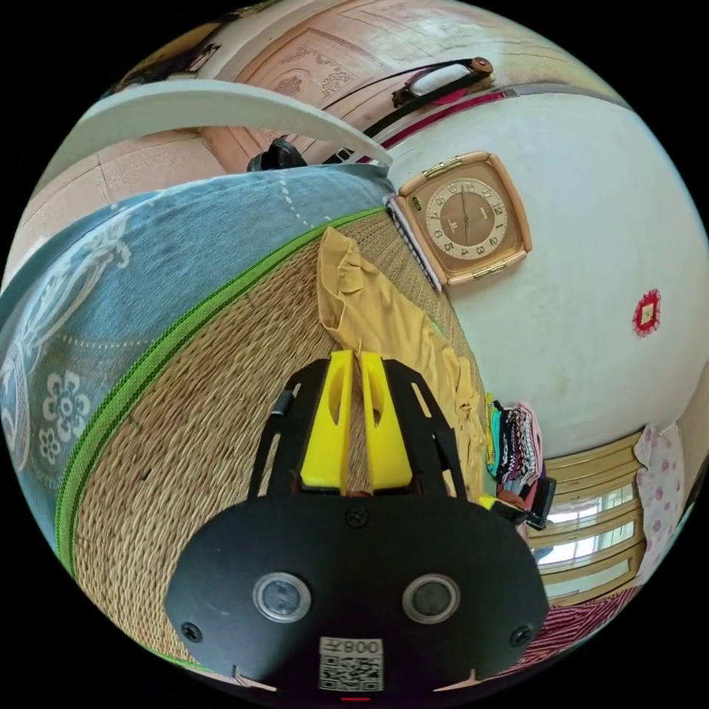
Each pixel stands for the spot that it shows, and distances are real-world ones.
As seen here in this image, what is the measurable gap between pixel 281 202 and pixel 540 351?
44.39 inches

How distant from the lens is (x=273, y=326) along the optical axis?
0.195 meters

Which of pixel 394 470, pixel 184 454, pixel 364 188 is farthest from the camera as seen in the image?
pixel 364 188

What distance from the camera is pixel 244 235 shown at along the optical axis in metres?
0.186

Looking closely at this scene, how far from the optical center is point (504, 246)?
536 millimetres

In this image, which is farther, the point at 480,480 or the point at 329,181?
the point at 480,480

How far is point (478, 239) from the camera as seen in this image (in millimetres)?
556

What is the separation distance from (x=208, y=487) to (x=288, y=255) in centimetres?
25.4

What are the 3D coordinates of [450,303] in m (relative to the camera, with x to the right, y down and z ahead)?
(0.367, -0.235, 0.764)

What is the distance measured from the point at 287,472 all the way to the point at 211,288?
0.574 feet

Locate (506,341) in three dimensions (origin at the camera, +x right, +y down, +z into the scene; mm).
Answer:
(671, -94, 805)

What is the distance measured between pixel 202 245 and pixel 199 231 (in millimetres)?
21

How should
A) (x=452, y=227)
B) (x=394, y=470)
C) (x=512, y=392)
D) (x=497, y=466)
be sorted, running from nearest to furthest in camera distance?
1. (x=394, y=470)
2. (x=452, y=227)
3. (x=497, y=466)
4. (x=512, y=392)

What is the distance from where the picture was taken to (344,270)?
294 mm

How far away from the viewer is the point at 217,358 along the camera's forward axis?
14.8 cm

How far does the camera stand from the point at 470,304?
2.484ft

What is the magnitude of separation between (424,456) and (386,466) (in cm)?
1.4

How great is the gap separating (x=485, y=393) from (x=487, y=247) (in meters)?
0.785

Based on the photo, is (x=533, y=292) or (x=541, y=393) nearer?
(x=533, y=292)

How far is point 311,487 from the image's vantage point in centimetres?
6.1

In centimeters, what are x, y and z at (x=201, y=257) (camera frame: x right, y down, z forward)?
(-14.9, -9.9, 14.9)

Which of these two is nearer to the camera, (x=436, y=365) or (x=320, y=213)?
(x=320, y=213)

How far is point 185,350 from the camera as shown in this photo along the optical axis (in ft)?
0.420
